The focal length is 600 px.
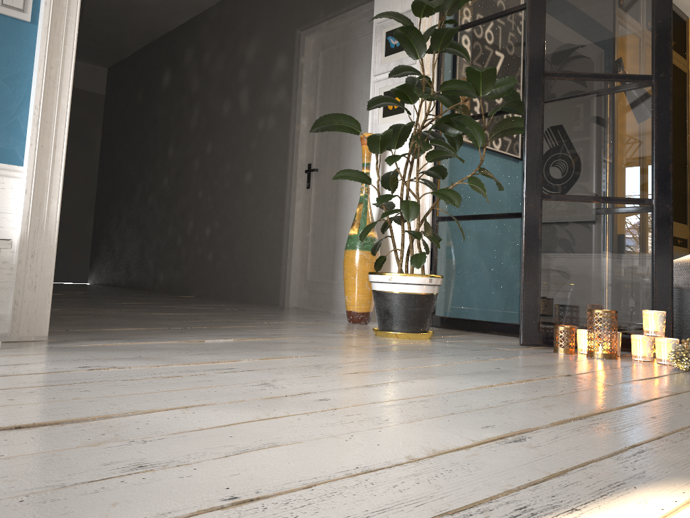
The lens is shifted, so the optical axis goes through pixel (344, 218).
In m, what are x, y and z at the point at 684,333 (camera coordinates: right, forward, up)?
(1.69, 2.96, -0.57)

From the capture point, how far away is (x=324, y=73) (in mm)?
4883

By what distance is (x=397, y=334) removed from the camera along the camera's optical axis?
2.69 metres

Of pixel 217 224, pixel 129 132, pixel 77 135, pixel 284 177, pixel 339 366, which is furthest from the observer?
pixel 77 135

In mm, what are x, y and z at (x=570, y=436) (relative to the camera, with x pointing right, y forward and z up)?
(408, 1078, -394)

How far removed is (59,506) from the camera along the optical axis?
649 millimetres

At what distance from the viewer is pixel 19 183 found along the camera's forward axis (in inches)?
83.7

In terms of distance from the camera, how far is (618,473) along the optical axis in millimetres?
877

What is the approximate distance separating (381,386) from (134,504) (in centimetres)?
88

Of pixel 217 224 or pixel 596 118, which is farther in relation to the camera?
pixel 217 224

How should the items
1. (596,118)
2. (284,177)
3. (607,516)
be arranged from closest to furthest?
(607,516) → (596,118) → (284,177)

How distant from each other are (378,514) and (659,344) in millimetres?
1913

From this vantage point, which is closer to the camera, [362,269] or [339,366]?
[339,366]

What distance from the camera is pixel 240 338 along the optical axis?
7.66ft

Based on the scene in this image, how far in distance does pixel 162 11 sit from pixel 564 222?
5.28 m

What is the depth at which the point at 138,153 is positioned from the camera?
7233 mm

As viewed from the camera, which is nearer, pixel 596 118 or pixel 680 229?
pixel 596 118

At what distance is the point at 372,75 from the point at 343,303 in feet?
5.42

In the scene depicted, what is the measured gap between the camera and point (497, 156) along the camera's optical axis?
3295 mm

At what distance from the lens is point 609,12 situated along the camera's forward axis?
2.70m

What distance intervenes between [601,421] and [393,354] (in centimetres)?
99

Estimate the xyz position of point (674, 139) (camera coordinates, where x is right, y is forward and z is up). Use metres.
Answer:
(2.64, 4.78, 0.63)

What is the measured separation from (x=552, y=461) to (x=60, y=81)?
2.08m
